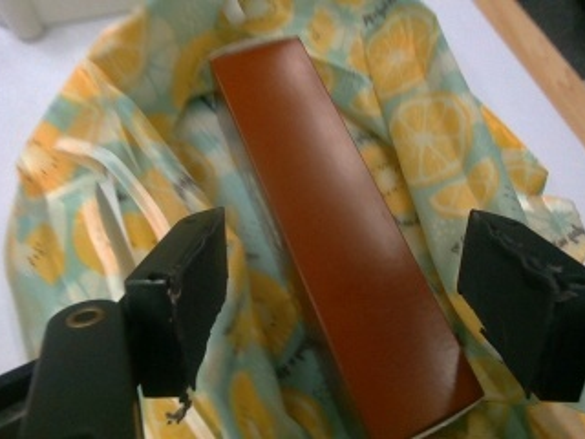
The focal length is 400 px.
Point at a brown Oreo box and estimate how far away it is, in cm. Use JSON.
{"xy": [397, 370], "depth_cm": 14.9}
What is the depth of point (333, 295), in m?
0.156
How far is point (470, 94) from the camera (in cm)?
18.5
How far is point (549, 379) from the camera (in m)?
0.072
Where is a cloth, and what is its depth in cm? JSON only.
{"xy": [127, 165], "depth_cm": 18.8}
